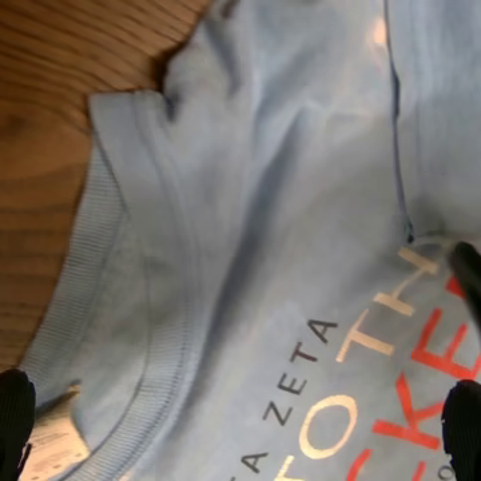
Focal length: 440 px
fingertips to the small beige neck label at column 60, row 449, full move in tool frame pls
(in inches) -> 2.9 inches to the left; 3.2 inches down; 2.0 inches forward
